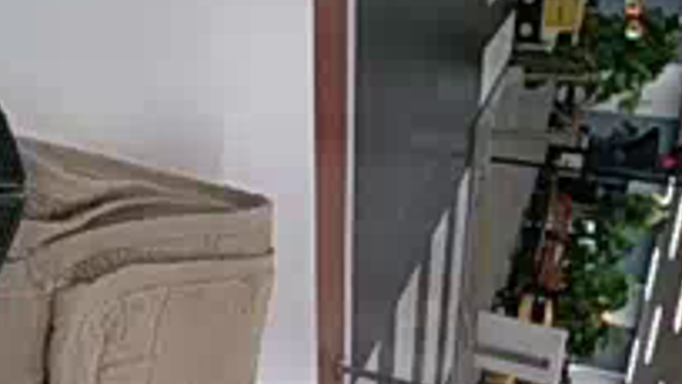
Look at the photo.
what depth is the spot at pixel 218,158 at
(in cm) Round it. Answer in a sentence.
In camera coordinates, the spot at pixel 218,158 has a depth of 38 centimetres.

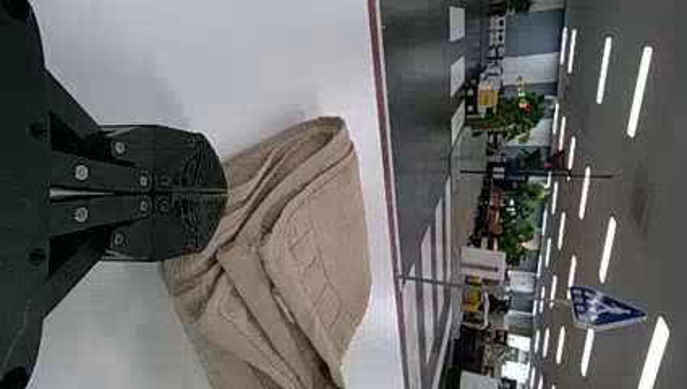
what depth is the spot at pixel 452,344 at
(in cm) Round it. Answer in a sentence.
In camera coordinates, the spot at pixel 452,344 has a depth of 768 centimetres.

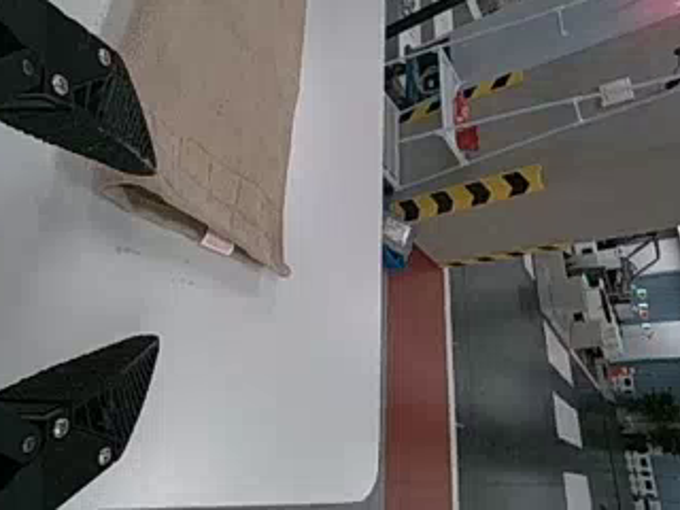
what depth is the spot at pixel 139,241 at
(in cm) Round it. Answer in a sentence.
In camera coordinates, the spot at pixel 139,241 has a depth of 28 centimetres.

